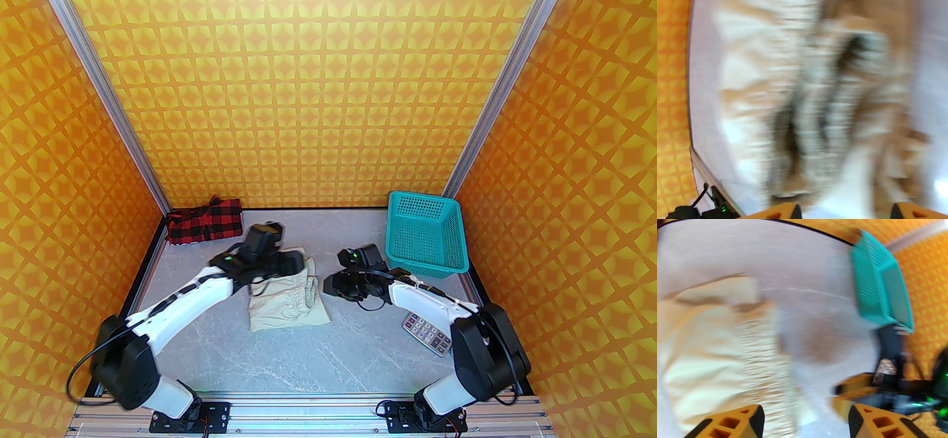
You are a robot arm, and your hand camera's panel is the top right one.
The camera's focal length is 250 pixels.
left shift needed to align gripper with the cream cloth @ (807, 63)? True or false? true
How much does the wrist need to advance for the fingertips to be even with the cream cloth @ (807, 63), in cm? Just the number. 7.5
